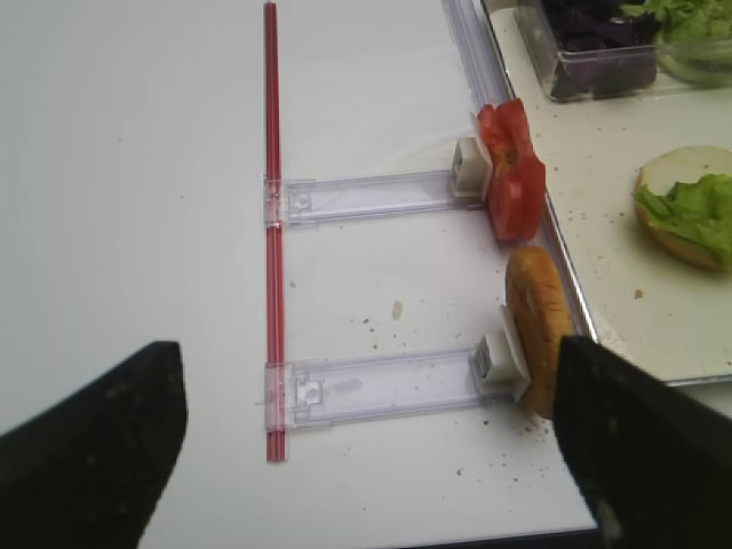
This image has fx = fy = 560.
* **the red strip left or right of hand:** left
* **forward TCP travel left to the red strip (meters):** 0.231
